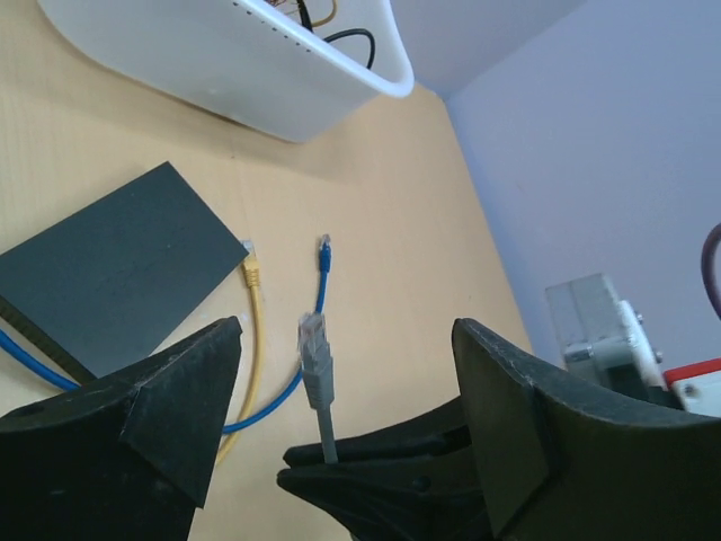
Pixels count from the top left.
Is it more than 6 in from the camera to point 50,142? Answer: Yes
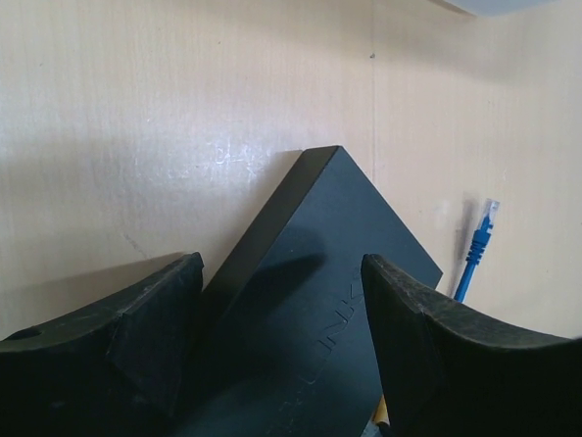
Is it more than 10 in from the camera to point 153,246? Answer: No
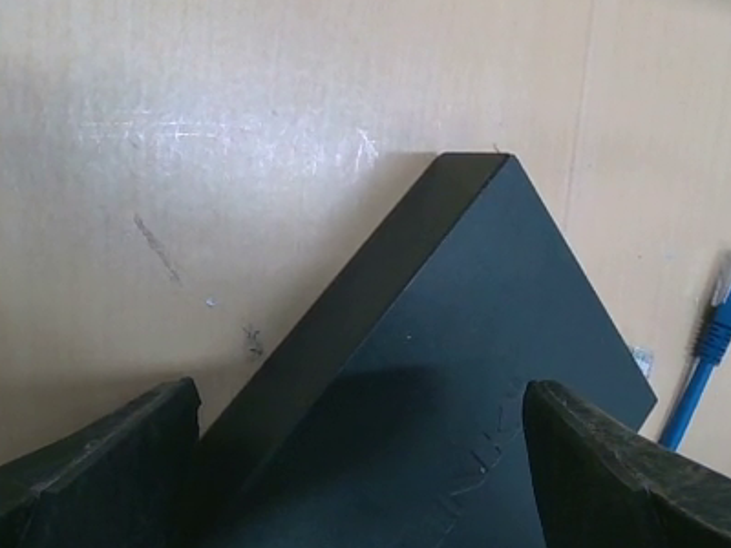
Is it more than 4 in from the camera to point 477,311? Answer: Yes
